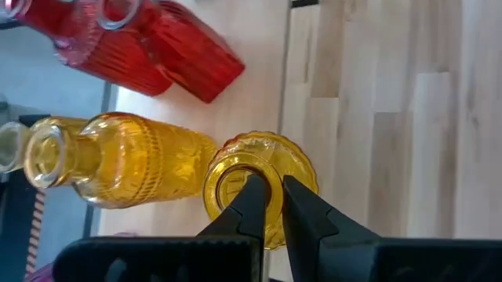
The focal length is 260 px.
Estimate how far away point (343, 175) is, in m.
0.329
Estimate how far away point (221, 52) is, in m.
0.209
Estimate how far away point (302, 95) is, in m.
0.362
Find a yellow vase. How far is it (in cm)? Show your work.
Position in the image: (133, 161)
Edge pixels: (105, 207), (130, 114)
Size in pixels = sqrt((130 - 105)^2 + (207 - 114)^2) = 96 px
Physical size ≈ 6.2 cm
Depth = focal length * physical size / size in pixels = 260 * 6.2 / 96 = 16.8 cm
